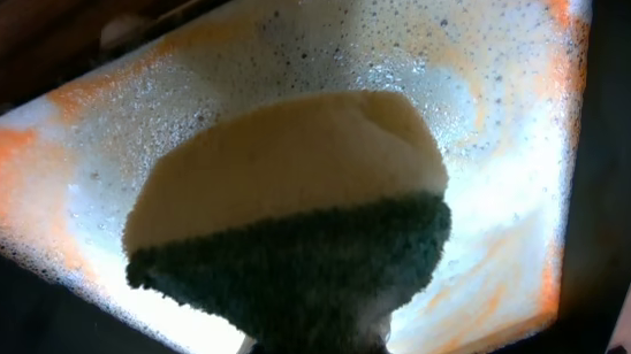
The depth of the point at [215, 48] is 89 millimetres.
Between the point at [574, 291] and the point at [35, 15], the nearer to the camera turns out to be the point at [35, 15].
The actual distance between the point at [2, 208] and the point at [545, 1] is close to 157 millimetres.
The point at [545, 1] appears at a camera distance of 98 millimetres.
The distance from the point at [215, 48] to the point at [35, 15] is 42 millimetres.
